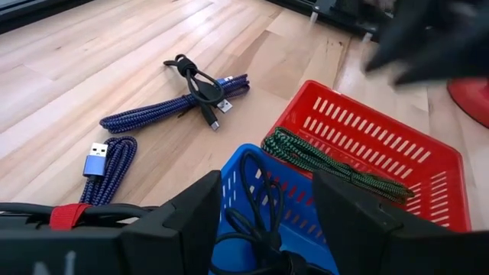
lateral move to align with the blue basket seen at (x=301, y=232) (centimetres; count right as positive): 3.5
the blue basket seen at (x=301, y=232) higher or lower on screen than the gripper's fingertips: lower
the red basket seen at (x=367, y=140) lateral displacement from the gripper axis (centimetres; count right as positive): 11.1
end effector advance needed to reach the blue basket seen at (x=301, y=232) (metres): 0.068
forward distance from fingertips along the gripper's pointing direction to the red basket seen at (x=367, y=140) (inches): 5.4
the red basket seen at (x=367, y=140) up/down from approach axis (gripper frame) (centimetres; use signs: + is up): -3.0
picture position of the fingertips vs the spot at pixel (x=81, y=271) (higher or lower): higher
